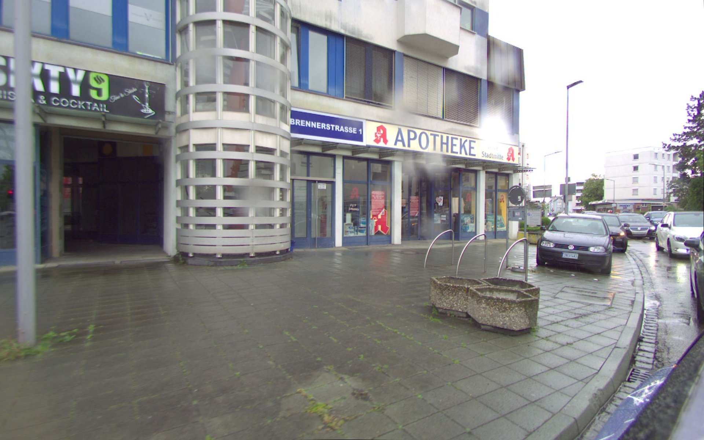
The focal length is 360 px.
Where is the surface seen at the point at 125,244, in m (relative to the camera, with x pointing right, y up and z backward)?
(-7.93, -0.97, -13.03)

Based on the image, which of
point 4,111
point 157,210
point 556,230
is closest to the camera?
point 4,111

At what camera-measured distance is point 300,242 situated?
11620 millimetres

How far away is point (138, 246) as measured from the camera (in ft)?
39.4

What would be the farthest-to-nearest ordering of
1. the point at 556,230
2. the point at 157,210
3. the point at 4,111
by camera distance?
the point at 157,210 → the point at 556,230 → the point at 4,111

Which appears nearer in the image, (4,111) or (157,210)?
(4,111)

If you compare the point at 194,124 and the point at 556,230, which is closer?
the point at 194,124

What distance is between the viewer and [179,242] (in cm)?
890

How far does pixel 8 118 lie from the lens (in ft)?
25.8

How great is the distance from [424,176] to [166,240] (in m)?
13.4

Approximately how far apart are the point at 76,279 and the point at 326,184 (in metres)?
7.31

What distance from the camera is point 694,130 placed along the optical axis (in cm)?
4547

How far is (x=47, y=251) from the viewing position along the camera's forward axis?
29.3 ft

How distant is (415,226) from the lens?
1840 cm

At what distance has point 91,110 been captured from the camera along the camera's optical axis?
7.65 metres

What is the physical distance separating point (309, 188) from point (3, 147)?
24.1ft

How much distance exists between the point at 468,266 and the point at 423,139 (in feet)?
21.1

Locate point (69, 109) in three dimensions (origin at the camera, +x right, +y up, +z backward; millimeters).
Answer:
(-6294, 2317, -8234)

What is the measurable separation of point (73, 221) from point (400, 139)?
45.0 feet

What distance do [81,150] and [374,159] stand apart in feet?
39.5

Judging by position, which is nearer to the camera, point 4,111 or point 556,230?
point 4,111

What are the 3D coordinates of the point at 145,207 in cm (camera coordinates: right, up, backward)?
(-997, 41, -1799)

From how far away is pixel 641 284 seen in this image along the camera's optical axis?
7851 millimetres
